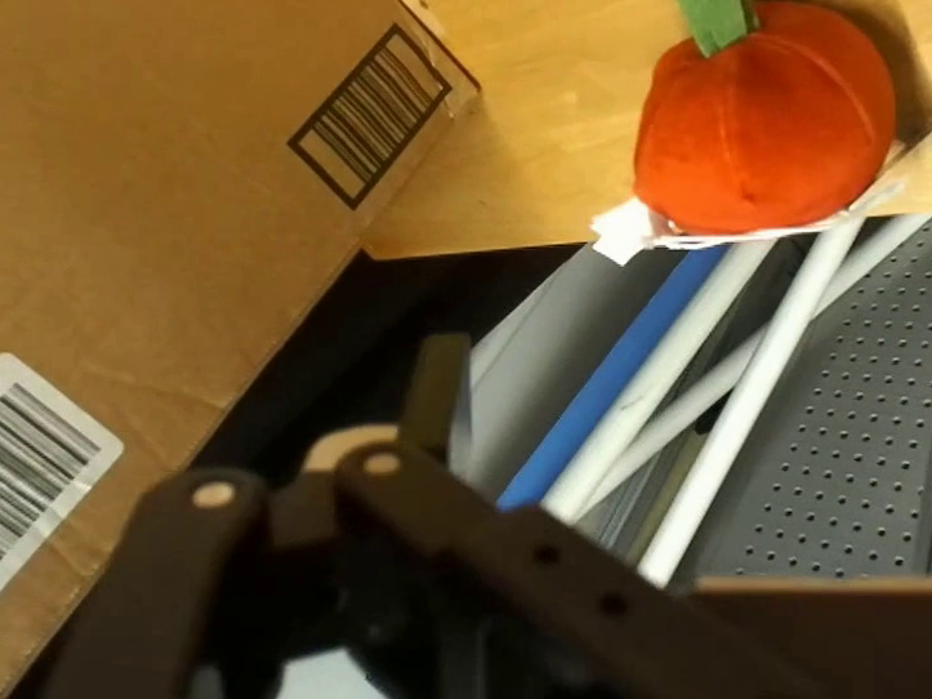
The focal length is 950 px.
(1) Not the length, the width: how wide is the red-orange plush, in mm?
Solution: 79
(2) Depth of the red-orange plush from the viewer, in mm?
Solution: 281
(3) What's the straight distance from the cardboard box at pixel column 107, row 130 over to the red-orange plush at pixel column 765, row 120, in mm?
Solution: 226
